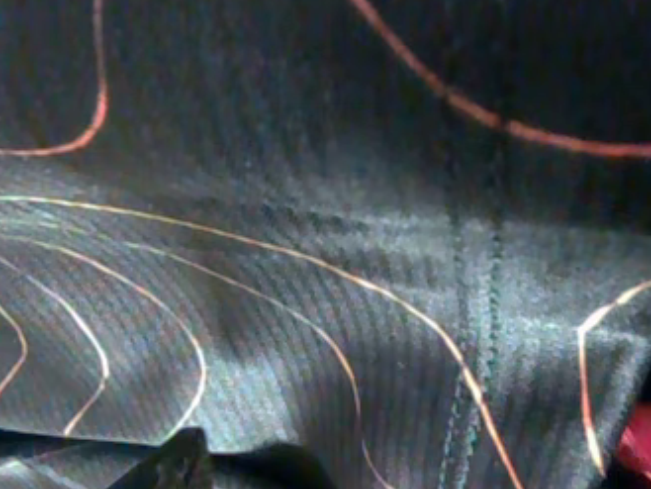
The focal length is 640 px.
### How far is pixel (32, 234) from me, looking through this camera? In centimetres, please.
I'd say 8.7 cm.

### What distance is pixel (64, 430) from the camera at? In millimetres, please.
That's 123 mm.

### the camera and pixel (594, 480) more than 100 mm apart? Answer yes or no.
No

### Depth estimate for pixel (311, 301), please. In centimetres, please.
8.1 cm.

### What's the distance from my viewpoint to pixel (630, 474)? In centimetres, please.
That's 7.6 cm.

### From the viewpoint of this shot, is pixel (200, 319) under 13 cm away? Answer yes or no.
Yes

